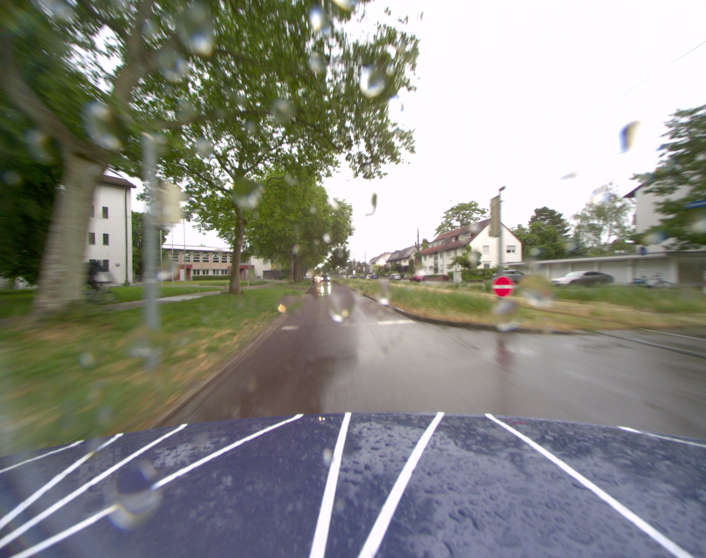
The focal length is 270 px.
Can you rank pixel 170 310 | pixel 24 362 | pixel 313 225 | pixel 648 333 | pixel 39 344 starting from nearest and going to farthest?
pixel 24 362 → pixel 39 344 → pixel 648 333 → pixel 170 310 → pixel 313 225

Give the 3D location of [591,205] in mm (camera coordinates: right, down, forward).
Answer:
(34827, -10816, 40681)

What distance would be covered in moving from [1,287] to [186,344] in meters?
29.0

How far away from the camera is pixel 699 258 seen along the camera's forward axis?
19941 millimetres

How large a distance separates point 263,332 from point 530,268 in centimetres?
3508

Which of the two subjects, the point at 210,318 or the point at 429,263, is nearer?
the point at 210,318

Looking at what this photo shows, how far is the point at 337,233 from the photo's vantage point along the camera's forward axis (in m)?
38.6

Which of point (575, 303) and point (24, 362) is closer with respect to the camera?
point (24, 362)

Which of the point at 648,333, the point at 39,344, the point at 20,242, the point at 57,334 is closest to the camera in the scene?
the point at 39,344

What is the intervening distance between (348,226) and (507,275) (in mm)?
20126

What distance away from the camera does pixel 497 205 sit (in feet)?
25.5

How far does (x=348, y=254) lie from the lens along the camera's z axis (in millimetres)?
44129

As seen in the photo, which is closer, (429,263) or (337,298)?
(337,298)

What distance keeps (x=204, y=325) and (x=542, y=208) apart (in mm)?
96018

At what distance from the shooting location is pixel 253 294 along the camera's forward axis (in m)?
18.1

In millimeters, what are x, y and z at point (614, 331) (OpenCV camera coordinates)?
(6604, 1320, 7077)

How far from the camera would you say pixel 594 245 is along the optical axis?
42724 millimetres

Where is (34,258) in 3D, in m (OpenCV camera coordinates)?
(-14.02, -0.88, 11.76)

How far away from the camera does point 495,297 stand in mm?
7528

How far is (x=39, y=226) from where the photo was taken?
37.3 feet

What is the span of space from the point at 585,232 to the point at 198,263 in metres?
81.6

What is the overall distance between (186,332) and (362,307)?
25.5ft

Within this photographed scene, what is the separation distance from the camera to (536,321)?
8684 millimetres
